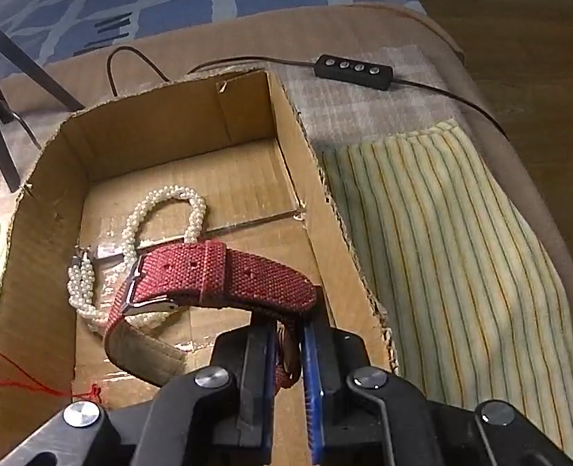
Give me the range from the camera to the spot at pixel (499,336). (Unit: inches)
7.9
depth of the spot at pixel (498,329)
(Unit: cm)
20.3
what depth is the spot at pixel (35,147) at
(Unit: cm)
35.4
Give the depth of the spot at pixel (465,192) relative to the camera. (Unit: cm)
25.4
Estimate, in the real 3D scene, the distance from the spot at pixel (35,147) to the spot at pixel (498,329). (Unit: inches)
16.4
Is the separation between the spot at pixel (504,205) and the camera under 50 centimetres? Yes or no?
yes
